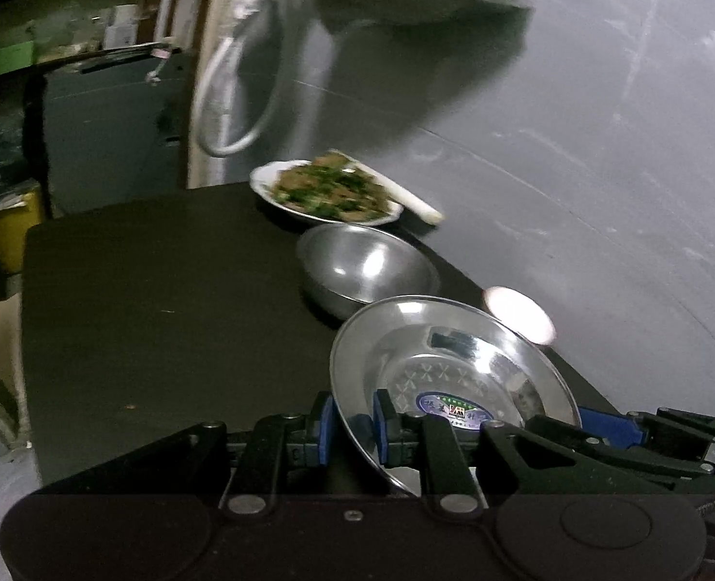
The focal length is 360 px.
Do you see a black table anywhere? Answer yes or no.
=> yes
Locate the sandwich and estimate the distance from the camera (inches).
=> no sandwich in view
